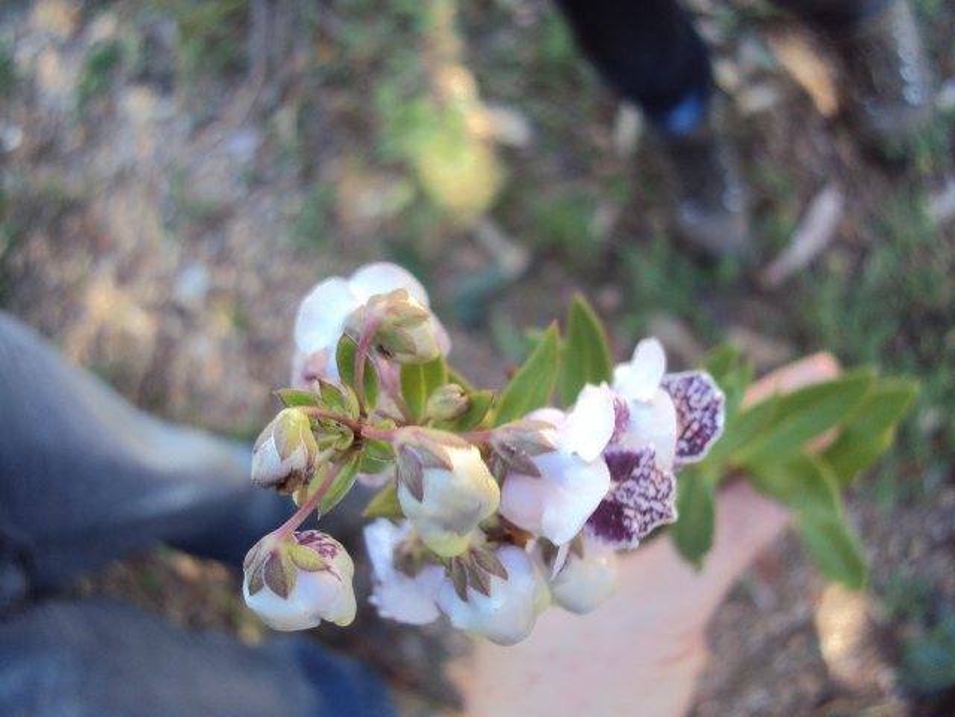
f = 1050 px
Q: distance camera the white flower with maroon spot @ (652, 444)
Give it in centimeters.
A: 20.0 cm
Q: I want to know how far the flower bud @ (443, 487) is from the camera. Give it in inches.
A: 6.9 in
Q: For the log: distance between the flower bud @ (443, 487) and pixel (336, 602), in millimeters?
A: 31 mm
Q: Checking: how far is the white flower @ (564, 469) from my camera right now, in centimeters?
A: 18.7 cm
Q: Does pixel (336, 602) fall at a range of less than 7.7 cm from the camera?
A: no
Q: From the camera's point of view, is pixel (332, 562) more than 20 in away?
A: no
